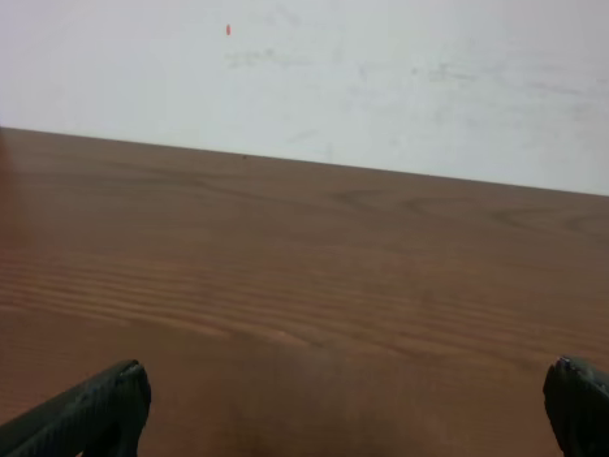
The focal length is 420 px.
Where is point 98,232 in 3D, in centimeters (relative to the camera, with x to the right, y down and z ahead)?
(-20.5, 0.4, 44.6)

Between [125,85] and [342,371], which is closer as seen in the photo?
[342,371]

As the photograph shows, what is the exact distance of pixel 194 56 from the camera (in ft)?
1.87

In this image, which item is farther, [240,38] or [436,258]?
[240,38]

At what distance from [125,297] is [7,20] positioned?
0.46 metres

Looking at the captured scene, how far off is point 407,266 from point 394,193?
0.16m

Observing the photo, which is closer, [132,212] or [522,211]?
[132,212]

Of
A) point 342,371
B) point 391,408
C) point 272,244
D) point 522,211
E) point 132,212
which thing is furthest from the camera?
point 522,211

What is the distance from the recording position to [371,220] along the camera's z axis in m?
0.49

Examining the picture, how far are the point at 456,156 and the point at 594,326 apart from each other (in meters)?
0.30

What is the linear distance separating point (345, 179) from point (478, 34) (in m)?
0.24

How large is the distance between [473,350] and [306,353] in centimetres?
13.0

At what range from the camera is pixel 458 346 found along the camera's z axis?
1.057 feet

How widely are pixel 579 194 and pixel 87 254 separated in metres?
0.62

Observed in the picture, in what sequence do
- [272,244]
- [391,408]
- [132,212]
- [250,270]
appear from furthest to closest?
[132,212] → [272,244] → [250,270] → [391,408]

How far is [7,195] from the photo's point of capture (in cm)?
50.1

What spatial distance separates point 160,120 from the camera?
622mm

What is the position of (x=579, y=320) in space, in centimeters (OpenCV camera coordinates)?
(24.4, 8.2, 34.9)

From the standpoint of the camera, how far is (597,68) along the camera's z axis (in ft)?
1.61

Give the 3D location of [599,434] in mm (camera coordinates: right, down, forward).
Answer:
(54, 38, 71)

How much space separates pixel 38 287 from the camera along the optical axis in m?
0.37

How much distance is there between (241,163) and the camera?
1.996 feet

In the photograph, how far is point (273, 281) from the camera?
38.6cm
